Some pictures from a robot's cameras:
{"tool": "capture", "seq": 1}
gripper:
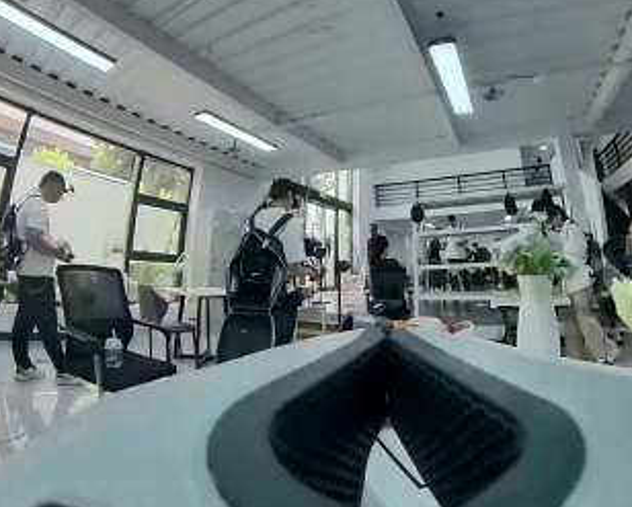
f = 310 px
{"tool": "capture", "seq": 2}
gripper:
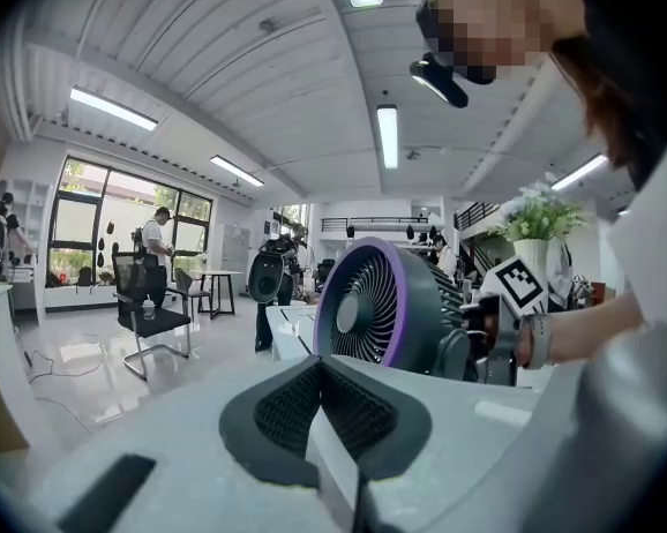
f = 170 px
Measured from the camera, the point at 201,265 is 3.66 metres away.
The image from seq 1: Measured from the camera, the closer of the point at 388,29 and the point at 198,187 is the point at 388,29.
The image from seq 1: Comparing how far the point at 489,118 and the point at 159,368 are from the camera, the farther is the point at 489,118.
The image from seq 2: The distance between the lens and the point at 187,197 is 3.06 metres.
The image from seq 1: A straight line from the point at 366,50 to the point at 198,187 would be 3.45 metres long.
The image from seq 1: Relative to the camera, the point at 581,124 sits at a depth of 2.81 metres.
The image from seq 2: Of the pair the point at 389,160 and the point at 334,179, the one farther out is the point at 334,179.
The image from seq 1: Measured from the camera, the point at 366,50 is 2.23 metres away.
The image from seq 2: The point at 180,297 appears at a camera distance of 2.80 metres.
